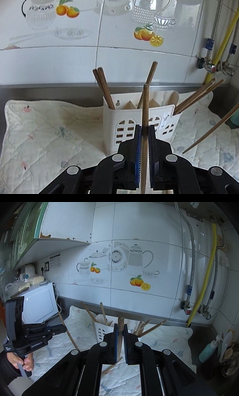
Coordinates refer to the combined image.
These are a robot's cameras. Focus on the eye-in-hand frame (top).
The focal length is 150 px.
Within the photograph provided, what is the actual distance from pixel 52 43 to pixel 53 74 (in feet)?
0.294

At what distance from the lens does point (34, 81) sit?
15.09 inches

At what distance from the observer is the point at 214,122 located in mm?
484

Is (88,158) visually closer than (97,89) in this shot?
Yes

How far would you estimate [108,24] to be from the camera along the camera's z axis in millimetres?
359

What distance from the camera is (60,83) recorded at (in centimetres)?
40.6

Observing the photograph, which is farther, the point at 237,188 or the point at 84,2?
the point at 84,2

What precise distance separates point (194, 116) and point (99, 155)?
396mm

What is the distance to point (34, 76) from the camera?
377 mm

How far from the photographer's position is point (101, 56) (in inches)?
15.80

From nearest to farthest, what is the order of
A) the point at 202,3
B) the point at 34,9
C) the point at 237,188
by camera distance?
the point at 237,188 → the point at 34,9 → the point at 202,3

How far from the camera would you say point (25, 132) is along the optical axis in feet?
1.168

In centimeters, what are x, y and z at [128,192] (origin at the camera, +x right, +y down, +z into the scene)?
(1.0, 19.5, 25.3)

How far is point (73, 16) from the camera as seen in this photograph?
32.6 centimetres

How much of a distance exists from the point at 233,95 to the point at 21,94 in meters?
0.878

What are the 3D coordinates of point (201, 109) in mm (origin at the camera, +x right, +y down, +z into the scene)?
(349, 55, 553)

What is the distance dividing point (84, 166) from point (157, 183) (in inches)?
11.01

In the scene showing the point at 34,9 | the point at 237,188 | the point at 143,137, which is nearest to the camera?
the point at 237,188

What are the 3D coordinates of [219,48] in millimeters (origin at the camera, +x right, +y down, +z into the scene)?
(388, -194, 453)

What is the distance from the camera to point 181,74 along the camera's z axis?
49.7 cm

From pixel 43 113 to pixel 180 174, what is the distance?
42.1 cm

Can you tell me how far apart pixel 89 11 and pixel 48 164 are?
1.262 ft
